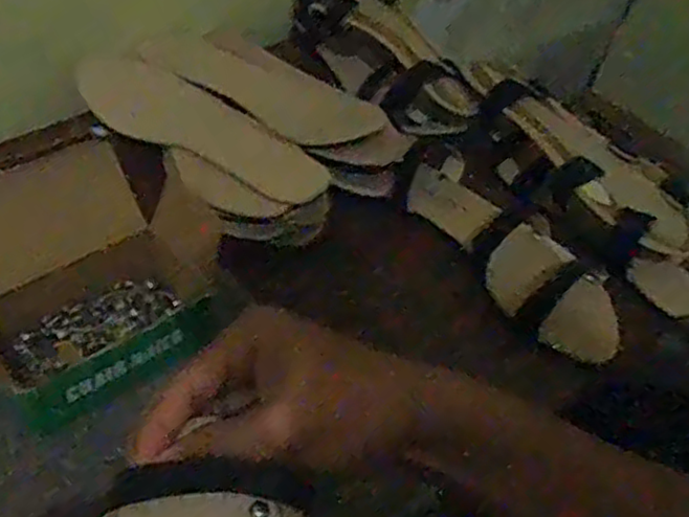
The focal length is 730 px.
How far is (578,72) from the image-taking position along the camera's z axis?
56.3 cm

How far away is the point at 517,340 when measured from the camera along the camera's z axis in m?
0.52

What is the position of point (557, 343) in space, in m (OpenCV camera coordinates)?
(0.146, 0.059, 0.516)

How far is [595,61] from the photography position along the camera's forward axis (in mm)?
535

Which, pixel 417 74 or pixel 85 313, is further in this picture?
pixel 417 74

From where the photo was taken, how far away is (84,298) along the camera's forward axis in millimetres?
466

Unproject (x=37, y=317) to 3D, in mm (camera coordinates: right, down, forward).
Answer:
(-193, 37, 451)

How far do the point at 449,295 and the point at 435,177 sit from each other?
113 mm

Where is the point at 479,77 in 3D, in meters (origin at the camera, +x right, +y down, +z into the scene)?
(0.111, -0.150, 0.612)

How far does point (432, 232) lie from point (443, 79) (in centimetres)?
14.1

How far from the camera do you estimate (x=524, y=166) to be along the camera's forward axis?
580mm

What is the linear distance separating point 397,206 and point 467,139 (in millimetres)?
85

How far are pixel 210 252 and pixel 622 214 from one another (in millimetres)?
298

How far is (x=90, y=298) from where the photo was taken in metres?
0.47

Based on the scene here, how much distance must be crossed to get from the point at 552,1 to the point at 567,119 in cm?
9.4

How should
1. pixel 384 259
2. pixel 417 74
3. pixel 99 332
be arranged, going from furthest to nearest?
pixel 417 74
pixel 384 259
pixel 99 332

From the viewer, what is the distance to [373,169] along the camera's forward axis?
579 millimetres

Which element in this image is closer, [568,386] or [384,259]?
[568,386]

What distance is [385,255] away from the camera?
0.55 m

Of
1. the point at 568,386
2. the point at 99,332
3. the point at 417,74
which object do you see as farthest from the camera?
the point at 417,74

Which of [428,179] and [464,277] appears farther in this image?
[428,179]

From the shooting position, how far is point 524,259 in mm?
550

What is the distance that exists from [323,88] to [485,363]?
276 mm
